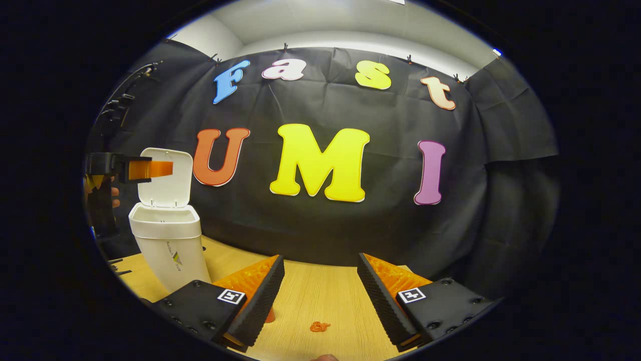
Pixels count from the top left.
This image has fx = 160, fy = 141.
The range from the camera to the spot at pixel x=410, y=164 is 58.6 centimeters.
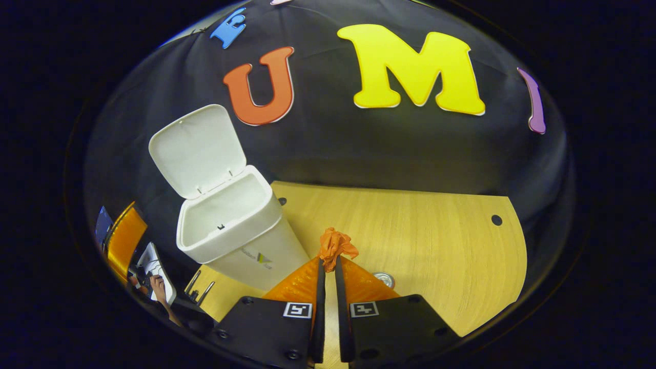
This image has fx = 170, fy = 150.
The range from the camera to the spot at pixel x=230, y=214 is 38.9 centimeters.
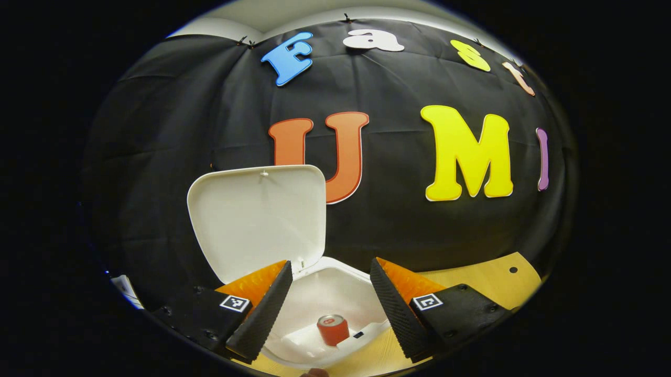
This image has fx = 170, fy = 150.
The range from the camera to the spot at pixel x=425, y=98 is 35.0 centimeters.
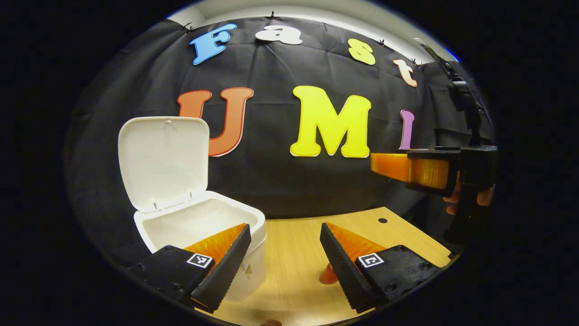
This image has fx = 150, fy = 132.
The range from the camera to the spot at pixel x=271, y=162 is 51.7 centimeters.
